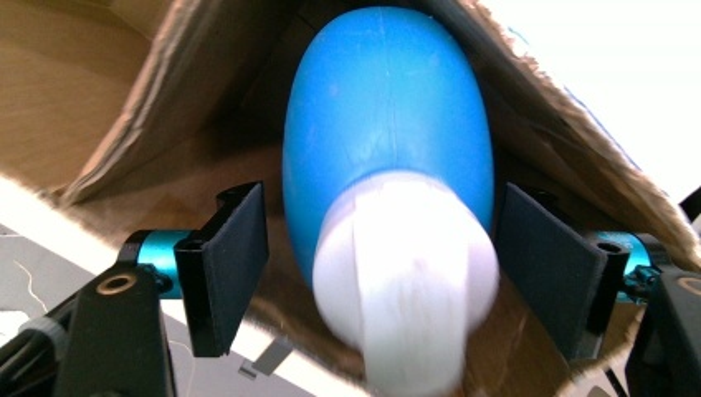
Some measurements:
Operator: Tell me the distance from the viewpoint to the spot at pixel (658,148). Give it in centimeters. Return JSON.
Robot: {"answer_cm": 25.3}
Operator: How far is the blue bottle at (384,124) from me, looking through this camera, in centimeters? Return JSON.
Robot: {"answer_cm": 7.4}
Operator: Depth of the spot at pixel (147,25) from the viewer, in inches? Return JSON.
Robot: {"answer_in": 8.7}
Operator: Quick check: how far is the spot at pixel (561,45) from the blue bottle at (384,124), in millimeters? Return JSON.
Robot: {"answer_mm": 216}
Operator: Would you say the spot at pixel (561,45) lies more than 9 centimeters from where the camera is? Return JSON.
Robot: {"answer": true}
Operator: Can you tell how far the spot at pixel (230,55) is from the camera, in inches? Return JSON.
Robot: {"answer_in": 5.4}
